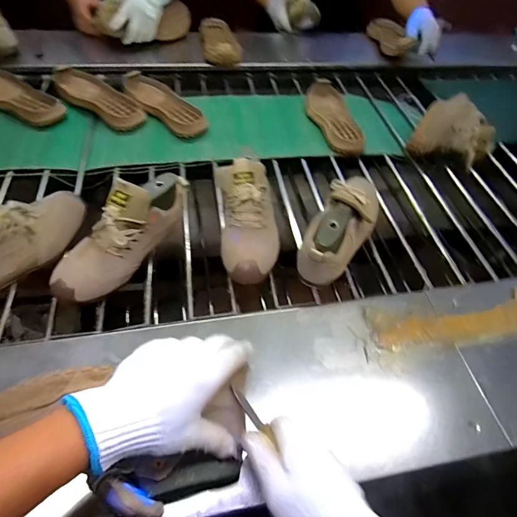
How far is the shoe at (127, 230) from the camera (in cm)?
56.6
